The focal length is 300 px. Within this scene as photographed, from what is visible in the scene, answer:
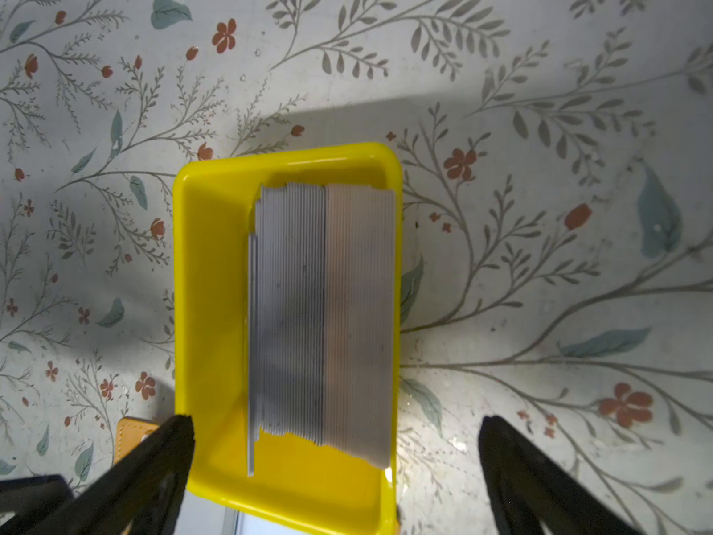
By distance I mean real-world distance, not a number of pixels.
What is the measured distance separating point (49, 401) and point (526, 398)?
31.1cm

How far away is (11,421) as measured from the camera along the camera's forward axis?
223mm

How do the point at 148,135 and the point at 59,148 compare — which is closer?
the point at 148,135

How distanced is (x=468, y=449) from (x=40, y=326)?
0.297 metres

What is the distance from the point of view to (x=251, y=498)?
0.119 meters

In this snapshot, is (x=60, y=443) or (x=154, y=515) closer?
(x=154, y=515)

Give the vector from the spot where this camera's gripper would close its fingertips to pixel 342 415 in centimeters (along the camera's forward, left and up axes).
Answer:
(0.6, -0.2, 0.2)

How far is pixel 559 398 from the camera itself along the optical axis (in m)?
0.125

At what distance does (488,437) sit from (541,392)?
0.044m

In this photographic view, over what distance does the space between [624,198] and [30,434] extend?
0.393 m

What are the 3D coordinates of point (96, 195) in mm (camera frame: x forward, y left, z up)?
(189, 175, 46)

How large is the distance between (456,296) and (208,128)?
0.513 feet

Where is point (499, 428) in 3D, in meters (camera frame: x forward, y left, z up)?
(0.092, -0.042, -0.045)

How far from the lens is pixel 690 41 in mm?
110

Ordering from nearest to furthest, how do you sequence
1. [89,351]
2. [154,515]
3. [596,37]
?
[154,515]
[596,37]
[89,351]

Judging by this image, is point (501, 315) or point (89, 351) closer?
point (501, 315)

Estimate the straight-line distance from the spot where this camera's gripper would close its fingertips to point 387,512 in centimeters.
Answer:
3.5

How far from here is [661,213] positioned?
0.115 m

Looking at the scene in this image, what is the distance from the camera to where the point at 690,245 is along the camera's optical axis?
0.371 ft

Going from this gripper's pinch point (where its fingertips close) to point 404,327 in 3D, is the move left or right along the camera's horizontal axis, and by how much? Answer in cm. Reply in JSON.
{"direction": "right", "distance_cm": 2.9}

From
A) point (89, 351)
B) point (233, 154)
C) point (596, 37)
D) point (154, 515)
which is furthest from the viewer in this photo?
point (89, 351)

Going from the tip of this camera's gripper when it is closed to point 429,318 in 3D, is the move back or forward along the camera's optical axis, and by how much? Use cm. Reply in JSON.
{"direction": "forward", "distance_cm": 4.2}

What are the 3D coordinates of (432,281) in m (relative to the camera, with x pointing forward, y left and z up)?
(0.136, -0.033, -0.006)

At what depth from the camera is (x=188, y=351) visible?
0.127m

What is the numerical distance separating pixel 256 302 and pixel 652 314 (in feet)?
0.475

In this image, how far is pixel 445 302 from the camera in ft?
0.442

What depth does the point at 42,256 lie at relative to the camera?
206 millimetres
